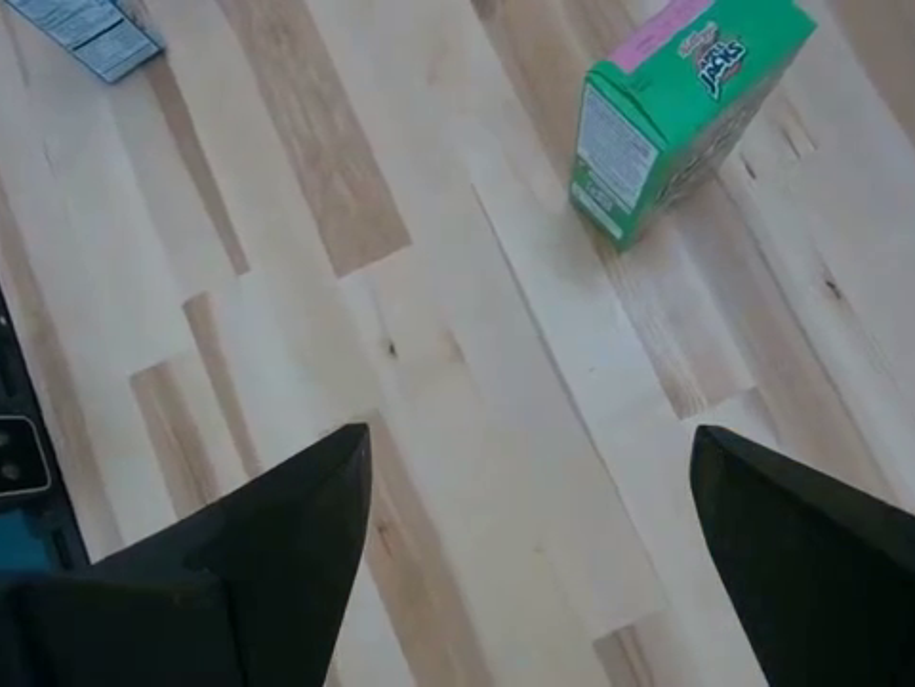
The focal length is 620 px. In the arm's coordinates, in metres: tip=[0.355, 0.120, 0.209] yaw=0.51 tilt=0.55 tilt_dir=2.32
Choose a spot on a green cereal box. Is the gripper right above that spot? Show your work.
Green cereal box: at (675, 92)
Spot straight below the gripper: (560, 457)
Gap right in the picture ≈ 0.044 m
Gap up in the picture ≈ 0.124 m
Picture right, in the arm's axes = (cos(yaw), sin(yaw)) = (cos(0.51), sin(0.51)) = (0.873, 0.488)
Picture up, in the arm's axes = (-sin(yaw), cos(yaw)) = (-0.488, 0.873)
Move = gap right × picture right + gap up × picture up = 0.044 × (0.873, 0.488) + 0.124 × (-0.488, 0.873) = (-0.022, 0.130) m
Goal = tip + move = (0.355, 0.120) + (-0.022, 0.130) = (0.333, 0.250) m
Distance to move = √((-0.022)² + 0.130²) = 0.132 m
Lined up (within 0.02 m)? 0.132 ≥ 0.02, so no
